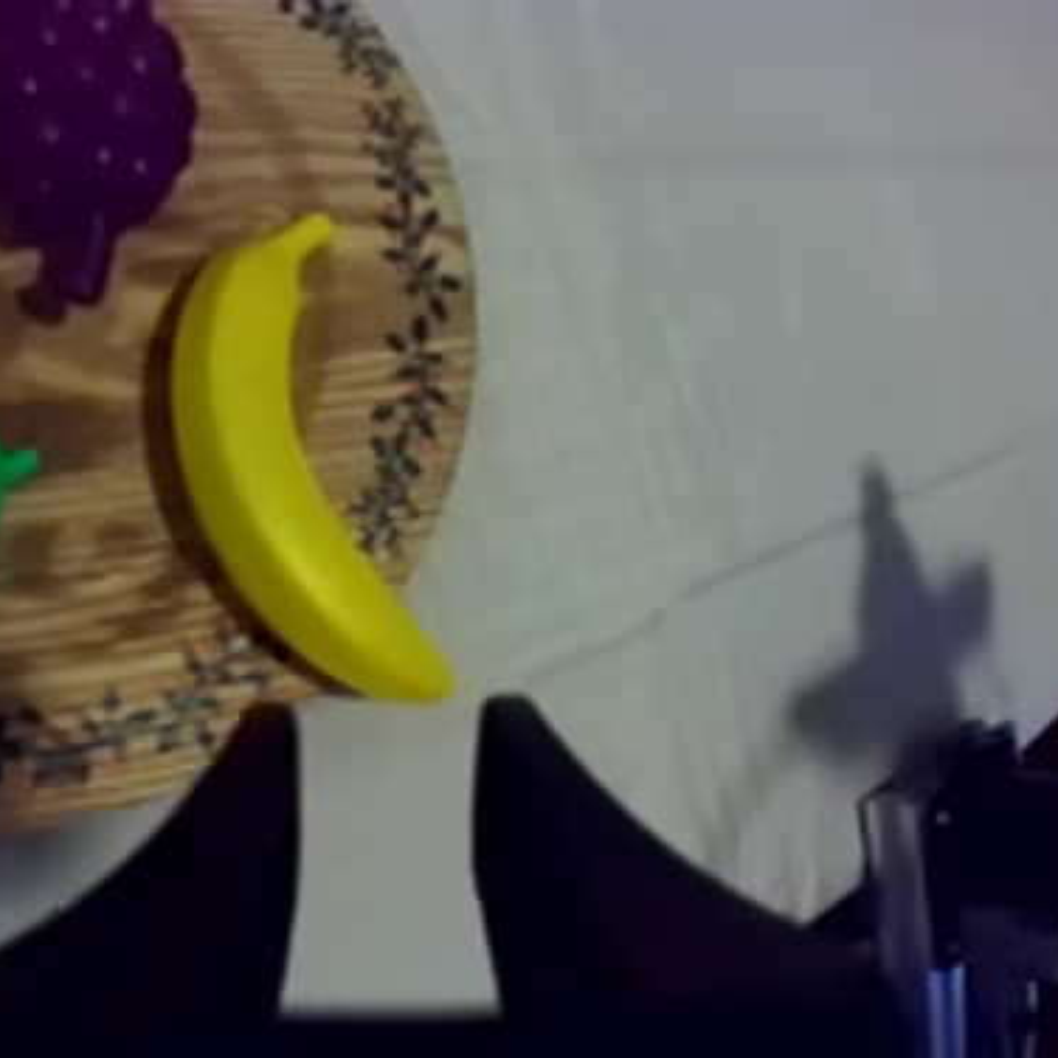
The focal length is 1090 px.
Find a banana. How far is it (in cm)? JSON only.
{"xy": [271, 465], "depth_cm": 31.1}
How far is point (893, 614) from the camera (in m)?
0.472
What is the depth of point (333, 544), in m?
0.313
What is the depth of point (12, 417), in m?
0.314
